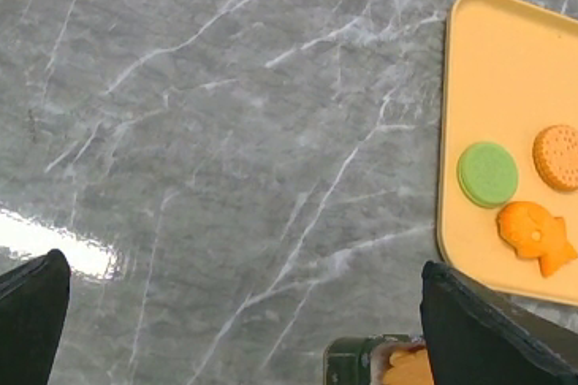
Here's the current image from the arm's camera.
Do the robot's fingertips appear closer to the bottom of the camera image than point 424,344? No.
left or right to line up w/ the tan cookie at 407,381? Right.
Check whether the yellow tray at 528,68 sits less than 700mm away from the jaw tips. Yes.
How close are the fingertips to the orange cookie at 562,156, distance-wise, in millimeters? About 366mm.
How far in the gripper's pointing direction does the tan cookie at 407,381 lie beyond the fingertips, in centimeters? About 6.5cm.
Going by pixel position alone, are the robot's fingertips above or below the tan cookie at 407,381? Above.
